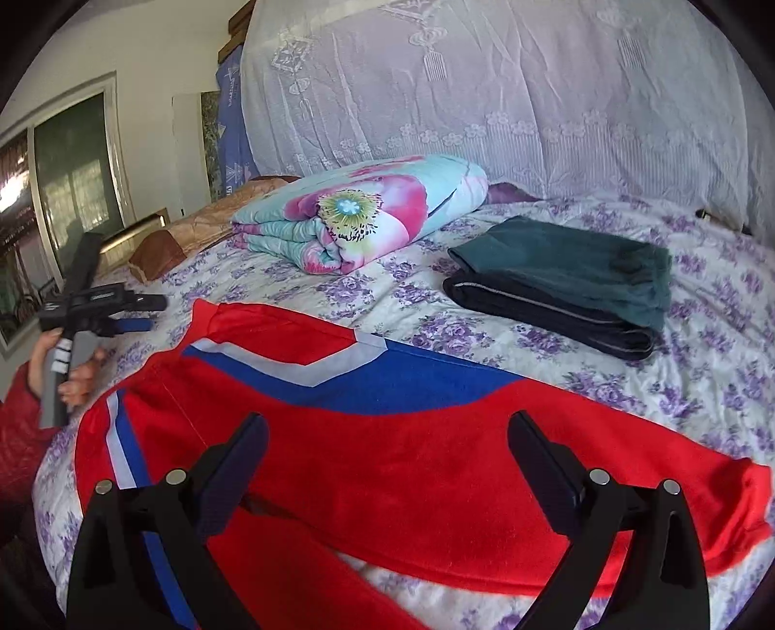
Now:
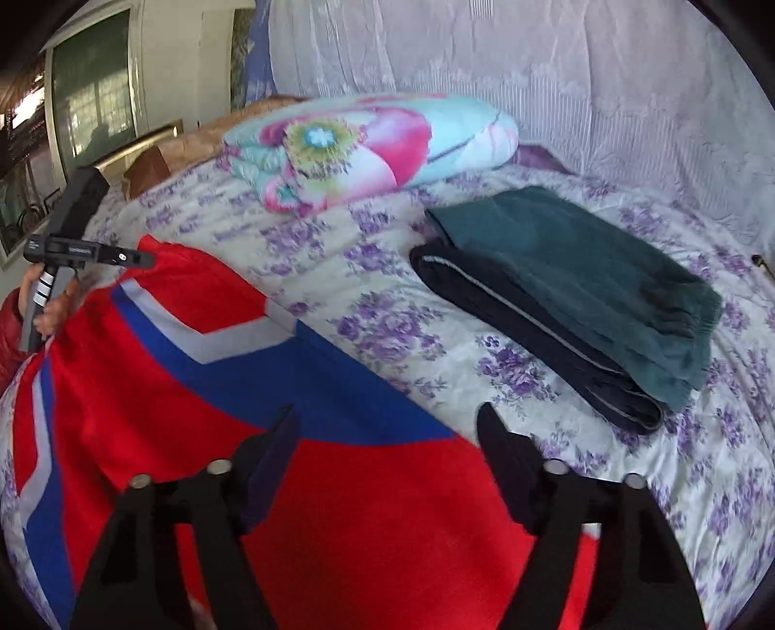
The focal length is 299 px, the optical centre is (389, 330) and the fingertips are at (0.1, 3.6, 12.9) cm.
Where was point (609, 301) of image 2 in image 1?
[590, 278]
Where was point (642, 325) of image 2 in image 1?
[616, 285]
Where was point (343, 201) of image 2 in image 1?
[375, 256]
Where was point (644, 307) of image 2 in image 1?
[615, 275]
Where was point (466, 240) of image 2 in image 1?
[481, 266]
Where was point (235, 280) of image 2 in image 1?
[315, 322]
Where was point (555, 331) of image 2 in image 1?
[560, 307]
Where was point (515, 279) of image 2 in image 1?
[523, 281]
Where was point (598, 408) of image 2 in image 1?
[606, 351]
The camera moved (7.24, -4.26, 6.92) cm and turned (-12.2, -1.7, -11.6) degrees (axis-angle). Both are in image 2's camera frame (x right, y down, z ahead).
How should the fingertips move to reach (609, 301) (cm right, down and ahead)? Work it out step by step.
Match in image 1: (590, 278)
Lens distortion: too large to triangulate
Depth ~ 17.2 cm
Right of the camera ~ 15.9 cm
Down from the camera ~ -2.1 cm
From the fingertips = (right, down, depth) - fingertips = (15.9, -2.1, 17.2) - (0.1, 3.6, 12.9) = (15.8, -5.7, 4.3) cm
Would the fingertips close on that exact spot? no
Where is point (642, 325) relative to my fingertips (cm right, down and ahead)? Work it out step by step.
Match in image 1: (616, 285)
Lens distortion: large, but it mostly cancels out here
Corrected for the turn = (616, 285) rotated by (12.2, 1.7, 11.6) degrees = (651, 267)
Parallax in y = 267 - 325 = -58 px
Pixels from centre = 267 - 330 = -63 px
Depth = (focal length * move down - pixels from centre * move ahead) / parallax = (299 * (-4.26) - (-63) * 6.92) / (-58) = (-1273.74 - (-435.96)) / (-58) = -837.78 / (-58) = 14.4 cm
Right of the camera ~ 16.7 cm
Down from the camera ~ -0.3 cm
From the fingertips = (right, down, depth) - fingertips = (16.7, -0.3, 14.4) - (0.1, 3.6, 12.9) = (16.6, -3.9, 1.5) cm
Would the fingertips close on that exact spot? no
